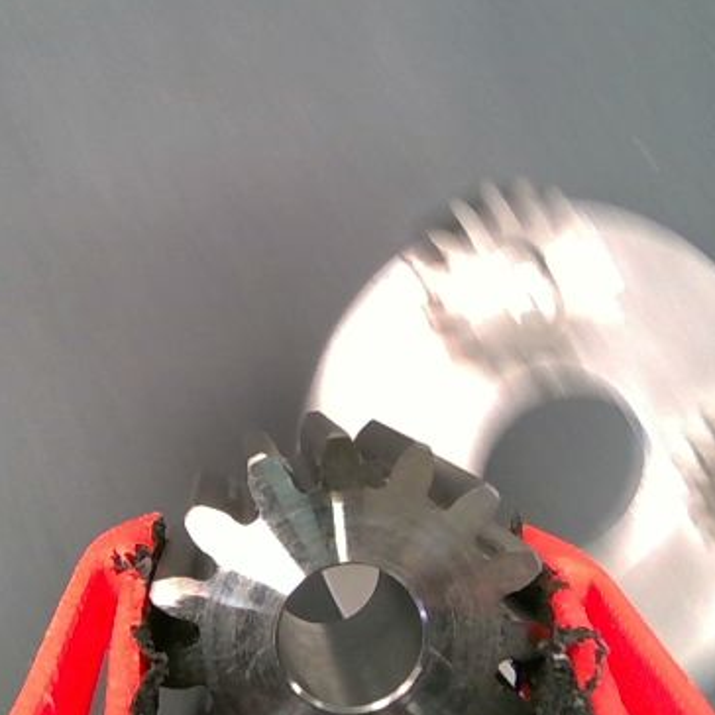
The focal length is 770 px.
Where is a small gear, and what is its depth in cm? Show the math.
Pixel: (354, 629)
Opposite edges: (162, 609), (530, 635)
Span in the image = √((530 - 162)² + (635 - 609)²) = 369 px
Actual span ≈ 3.9 cm
Depth = focal length × actual span / span in the image = 770 × 3.9 / 369 = 8.1 cm
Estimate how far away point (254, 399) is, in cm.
20.1
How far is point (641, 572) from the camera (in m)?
0.21
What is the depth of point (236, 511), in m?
0.08
